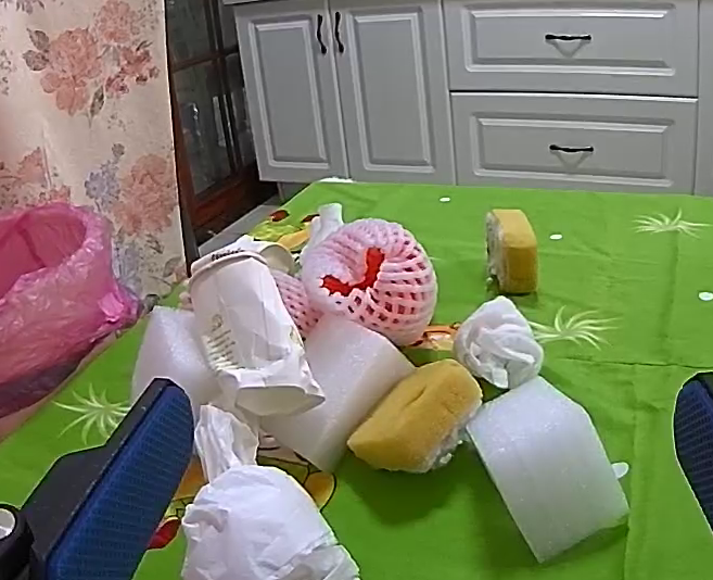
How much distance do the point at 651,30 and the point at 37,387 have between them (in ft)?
5.547

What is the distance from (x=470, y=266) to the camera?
55.9 centimetres

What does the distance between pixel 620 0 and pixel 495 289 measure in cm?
143.5

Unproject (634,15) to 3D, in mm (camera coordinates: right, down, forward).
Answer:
(739, -729, 1579)

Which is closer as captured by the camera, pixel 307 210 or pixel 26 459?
pixel 26 459

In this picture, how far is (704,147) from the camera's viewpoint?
1.655 m

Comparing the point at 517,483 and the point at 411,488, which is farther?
the point at 411,488

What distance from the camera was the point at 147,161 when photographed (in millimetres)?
933

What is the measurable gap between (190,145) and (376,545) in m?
2.286

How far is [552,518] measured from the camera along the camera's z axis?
289 millimetres

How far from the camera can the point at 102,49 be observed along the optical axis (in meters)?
0.821

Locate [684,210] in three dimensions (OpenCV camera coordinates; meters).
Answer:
(0.317, -0.073, 0.591)

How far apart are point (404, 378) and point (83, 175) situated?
620mm

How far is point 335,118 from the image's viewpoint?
2.161 m

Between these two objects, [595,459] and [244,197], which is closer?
[595,459]

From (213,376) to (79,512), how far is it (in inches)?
10.78

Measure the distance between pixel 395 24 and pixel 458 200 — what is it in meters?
1.405

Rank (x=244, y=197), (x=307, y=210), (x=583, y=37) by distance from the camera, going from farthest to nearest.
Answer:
(x=244, y=197) > (x=583, y=37) > (x=307, y=210)

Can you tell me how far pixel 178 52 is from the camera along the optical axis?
7.461 ft

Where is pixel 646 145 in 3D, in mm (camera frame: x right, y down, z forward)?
(815, -400, 1733)

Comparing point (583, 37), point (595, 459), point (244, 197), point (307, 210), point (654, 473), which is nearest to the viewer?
point (595, 459)

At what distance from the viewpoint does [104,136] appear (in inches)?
33.68

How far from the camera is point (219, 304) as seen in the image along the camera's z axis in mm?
372
